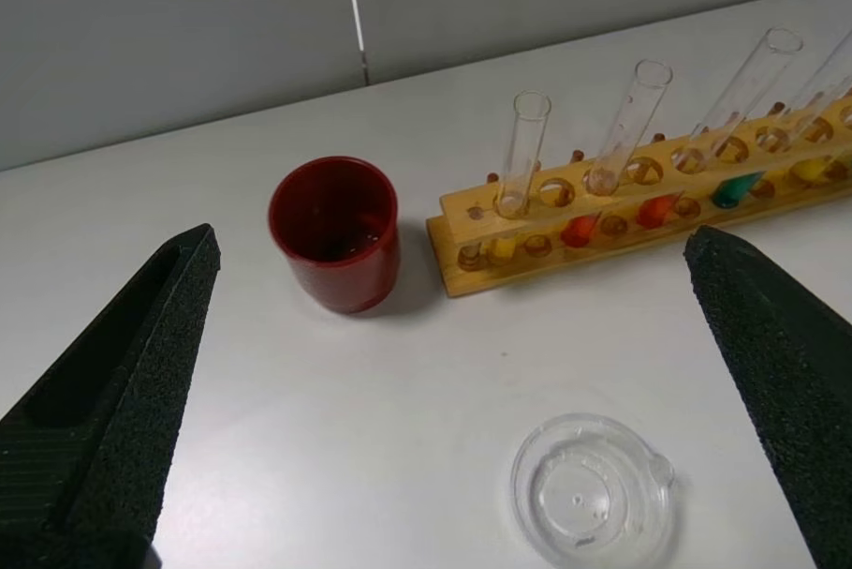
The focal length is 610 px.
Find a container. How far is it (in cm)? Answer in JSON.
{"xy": [591, 493], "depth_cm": 37.8}
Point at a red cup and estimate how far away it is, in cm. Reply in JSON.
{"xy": [333, 220], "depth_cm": 44.4}
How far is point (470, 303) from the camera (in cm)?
43.8
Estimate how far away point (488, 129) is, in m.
0.51
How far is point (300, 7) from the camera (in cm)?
46.2
